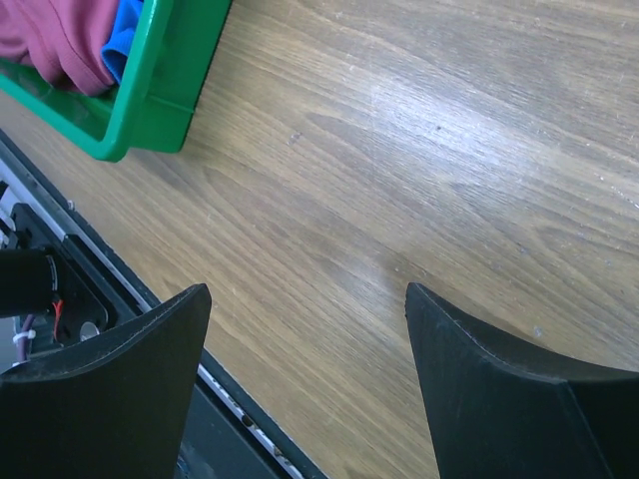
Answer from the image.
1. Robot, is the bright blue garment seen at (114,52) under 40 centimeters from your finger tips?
yep
